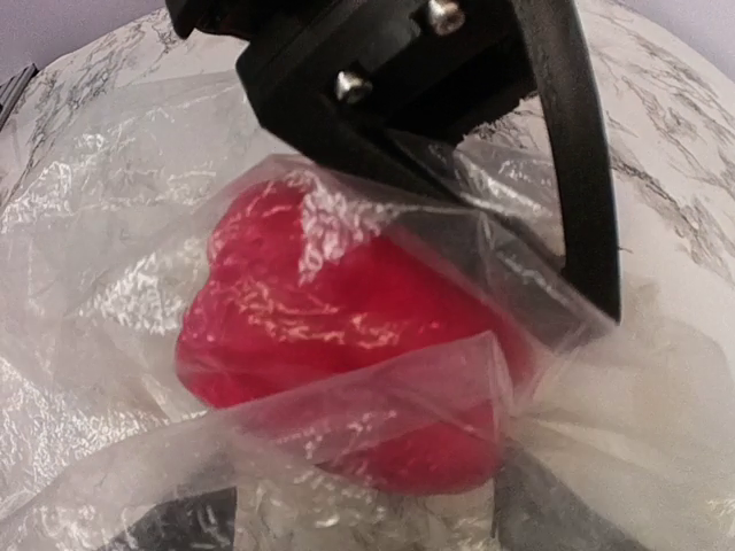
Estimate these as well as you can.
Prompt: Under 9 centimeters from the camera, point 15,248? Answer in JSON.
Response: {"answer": false}

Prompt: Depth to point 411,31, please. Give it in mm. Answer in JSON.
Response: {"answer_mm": 64}

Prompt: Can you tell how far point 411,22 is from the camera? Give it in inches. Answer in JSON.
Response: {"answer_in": 2.5}

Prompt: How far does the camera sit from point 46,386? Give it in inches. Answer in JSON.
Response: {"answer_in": 5.6}

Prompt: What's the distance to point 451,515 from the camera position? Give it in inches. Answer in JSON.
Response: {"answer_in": 4.1}

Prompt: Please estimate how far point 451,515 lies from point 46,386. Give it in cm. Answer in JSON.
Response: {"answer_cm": 18.3}

